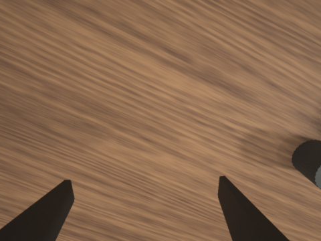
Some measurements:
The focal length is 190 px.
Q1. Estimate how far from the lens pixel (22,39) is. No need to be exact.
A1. 5 in

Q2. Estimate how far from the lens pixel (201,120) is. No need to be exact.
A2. 6 in

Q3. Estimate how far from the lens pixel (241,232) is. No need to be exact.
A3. 3 in

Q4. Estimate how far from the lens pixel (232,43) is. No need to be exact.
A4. 5 in

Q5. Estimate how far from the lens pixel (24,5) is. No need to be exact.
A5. 5 in

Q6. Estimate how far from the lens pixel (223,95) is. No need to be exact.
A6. 6 in

